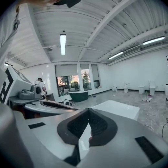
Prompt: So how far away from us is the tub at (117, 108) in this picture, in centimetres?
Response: Approx. 87.5 centimetres

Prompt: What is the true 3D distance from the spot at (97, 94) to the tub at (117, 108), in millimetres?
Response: Approx. 3069 millimetres

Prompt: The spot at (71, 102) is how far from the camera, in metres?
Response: Approx. 2.834 metres

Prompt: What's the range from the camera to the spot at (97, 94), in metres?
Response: Approx. 3.901 metres

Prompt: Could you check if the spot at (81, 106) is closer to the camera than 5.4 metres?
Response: Yes

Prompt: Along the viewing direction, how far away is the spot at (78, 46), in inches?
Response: Approx. 72.4 inches

